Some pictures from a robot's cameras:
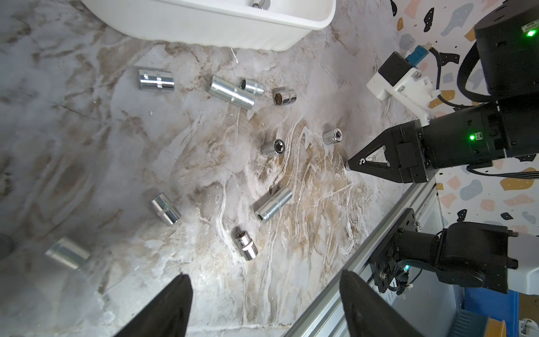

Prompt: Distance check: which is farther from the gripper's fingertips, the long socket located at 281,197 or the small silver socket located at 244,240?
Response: the long socket

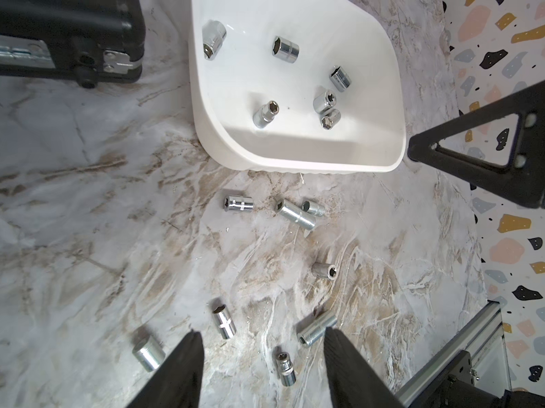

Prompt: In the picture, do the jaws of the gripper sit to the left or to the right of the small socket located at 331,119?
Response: left

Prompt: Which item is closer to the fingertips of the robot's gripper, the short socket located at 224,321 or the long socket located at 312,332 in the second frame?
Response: the short socket

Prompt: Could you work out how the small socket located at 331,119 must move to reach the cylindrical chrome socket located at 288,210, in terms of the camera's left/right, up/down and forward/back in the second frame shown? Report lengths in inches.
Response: left by 2.3 inches, then down by 4.1 inches, then back by 1.6 inches

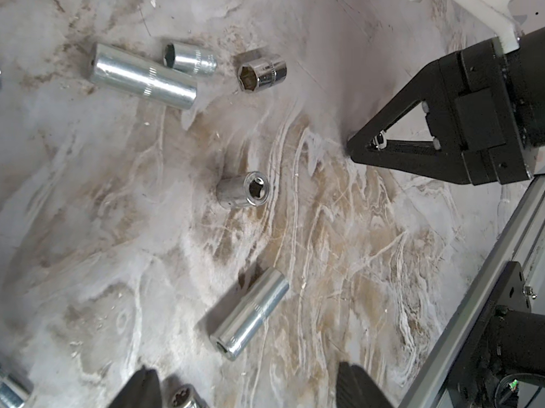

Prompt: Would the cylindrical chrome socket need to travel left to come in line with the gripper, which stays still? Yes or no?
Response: no

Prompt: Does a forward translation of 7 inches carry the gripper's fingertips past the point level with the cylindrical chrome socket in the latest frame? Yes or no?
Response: yes

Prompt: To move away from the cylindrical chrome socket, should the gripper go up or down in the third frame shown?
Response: down

